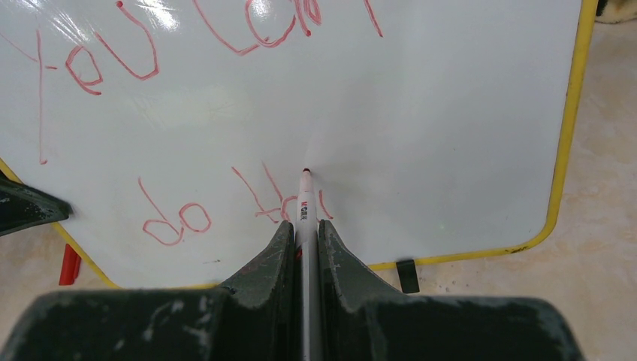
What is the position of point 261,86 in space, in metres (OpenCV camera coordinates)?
(-0.031, -0.051, 0.172)

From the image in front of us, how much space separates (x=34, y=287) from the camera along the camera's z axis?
0.337 meters

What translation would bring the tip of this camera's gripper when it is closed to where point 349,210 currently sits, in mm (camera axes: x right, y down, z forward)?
(24, -2, 67)

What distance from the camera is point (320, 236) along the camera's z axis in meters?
0.124

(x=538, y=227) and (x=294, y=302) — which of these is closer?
(x=294, y=302)

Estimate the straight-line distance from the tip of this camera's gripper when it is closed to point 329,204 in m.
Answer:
0.066

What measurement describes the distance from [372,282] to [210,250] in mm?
196

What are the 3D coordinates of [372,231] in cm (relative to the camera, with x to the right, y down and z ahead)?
(3.7, 3.4, 22.4)

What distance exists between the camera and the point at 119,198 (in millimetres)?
228

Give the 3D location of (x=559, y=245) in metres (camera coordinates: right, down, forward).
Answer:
(0.186, 0.049, 0.248)

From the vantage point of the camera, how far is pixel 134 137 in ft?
0.648

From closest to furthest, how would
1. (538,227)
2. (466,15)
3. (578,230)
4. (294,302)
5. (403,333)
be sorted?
(403,333), (294,302), (466,15), (538,227), (578,230)

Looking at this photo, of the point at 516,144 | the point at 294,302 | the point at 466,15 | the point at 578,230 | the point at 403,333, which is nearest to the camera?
the point at 403,333

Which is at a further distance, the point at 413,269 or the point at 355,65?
the point at 413,269

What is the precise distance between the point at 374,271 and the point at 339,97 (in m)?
0.136

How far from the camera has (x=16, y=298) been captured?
13.29 inches

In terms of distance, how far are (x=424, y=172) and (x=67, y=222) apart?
26.4 cm

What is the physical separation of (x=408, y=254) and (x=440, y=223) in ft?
0.112

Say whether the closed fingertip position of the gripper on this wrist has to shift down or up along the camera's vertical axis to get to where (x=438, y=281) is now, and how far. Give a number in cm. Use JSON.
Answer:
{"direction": "down", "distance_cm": 5.9}

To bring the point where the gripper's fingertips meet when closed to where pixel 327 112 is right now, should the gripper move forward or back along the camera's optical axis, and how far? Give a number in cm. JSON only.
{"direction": "forward", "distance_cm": 2.9}

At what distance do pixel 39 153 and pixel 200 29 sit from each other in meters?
0.147

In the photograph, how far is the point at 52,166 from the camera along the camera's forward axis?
0.708 feet

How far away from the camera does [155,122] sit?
0.625 feet

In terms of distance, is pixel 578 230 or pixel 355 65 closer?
pixel 355 65

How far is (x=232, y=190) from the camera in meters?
0.216

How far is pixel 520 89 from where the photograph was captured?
163 millimetres

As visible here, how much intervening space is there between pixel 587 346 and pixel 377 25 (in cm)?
25.8
